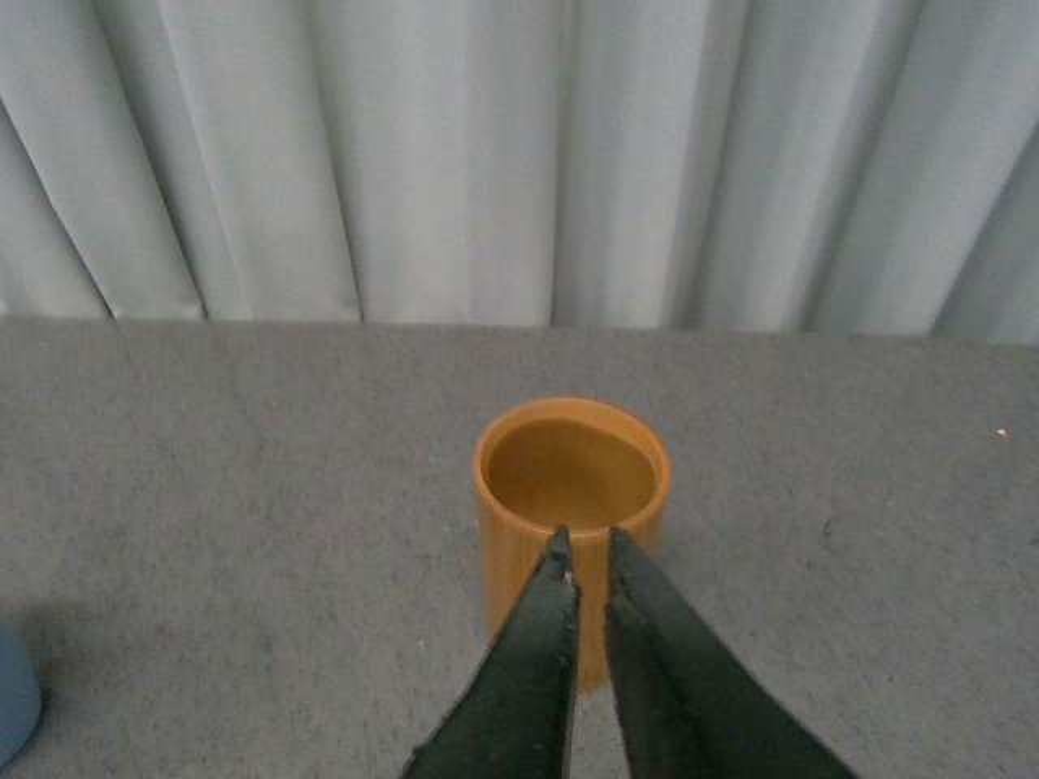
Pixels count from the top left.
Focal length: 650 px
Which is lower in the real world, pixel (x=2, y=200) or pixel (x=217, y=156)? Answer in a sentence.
It's pixel (x=2, y=200).
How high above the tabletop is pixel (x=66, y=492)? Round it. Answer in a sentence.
Its height is 0 centimetres.
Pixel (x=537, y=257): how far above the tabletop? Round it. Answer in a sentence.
Its height is 7 centimetres.
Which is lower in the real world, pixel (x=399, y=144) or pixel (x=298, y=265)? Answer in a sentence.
Pixel (x=298, y=265) is lower.
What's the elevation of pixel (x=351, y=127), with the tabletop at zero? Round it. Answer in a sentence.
Its height is 17 centimetres.
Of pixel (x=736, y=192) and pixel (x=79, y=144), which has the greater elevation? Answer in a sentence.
It's pixel (x=79, y=144).
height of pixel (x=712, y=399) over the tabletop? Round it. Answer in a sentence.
It's 0 centimetres up.
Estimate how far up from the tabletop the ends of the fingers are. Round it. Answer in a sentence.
I'd estimate 24 centimetres.
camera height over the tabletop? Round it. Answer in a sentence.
It's 32 centimetres up.
